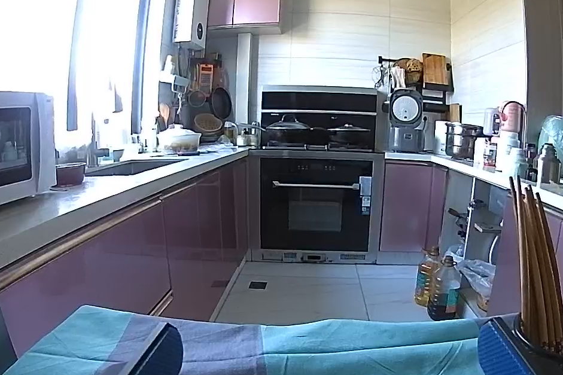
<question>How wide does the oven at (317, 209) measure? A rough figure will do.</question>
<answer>86 centimeters.</answer>
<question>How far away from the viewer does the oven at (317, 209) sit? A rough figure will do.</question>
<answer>255 centimeters.</answer>
